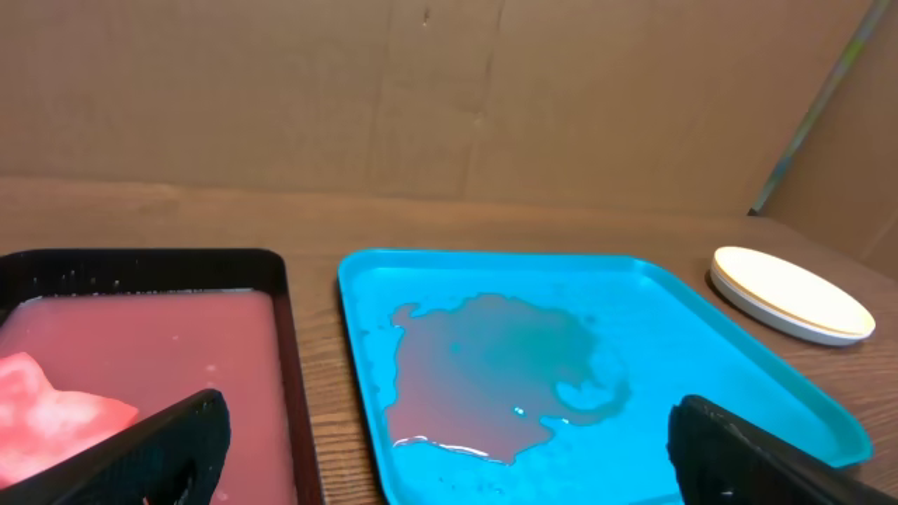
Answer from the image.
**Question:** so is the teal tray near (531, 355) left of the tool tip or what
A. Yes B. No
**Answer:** B. No

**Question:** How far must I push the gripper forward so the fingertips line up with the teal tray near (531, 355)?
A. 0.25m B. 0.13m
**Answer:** A. 0.25m

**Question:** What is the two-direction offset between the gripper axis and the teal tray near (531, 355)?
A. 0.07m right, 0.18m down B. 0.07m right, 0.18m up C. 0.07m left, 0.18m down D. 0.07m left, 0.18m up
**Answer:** A. 0.07m right, 0.18m down

